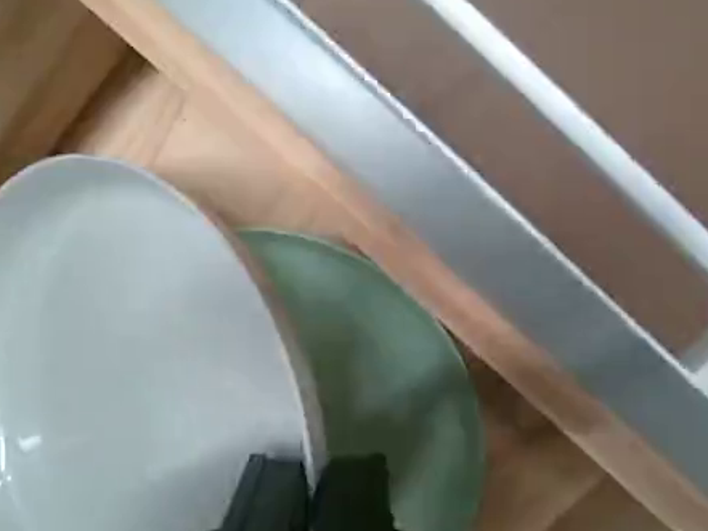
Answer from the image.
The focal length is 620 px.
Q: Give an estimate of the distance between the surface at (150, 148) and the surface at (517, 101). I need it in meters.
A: 0.249 m
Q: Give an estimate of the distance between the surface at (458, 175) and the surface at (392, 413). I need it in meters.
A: 0.147 m
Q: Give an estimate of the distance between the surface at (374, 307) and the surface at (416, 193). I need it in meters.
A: 0.121 m
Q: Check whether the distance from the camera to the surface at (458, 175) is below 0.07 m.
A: No
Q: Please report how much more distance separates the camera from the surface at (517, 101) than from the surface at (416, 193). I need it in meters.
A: 0.285 m
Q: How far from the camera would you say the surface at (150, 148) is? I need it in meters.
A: 0.255 m
